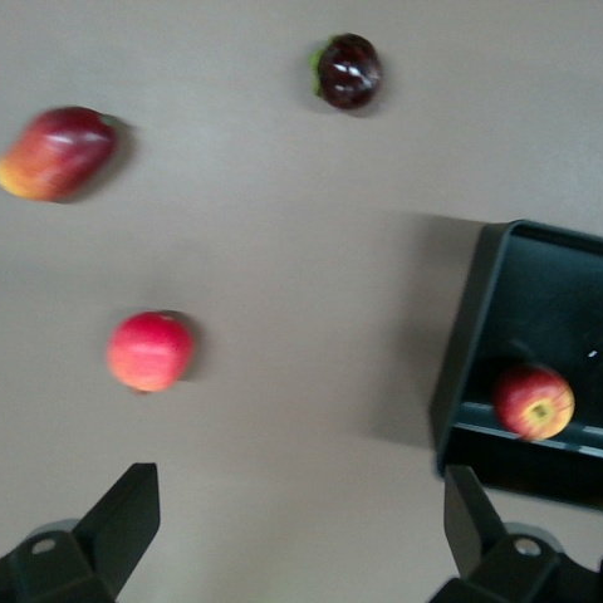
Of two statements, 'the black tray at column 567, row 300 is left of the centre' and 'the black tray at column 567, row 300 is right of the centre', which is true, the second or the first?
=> the second
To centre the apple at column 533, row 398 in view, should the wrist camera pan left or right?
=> right
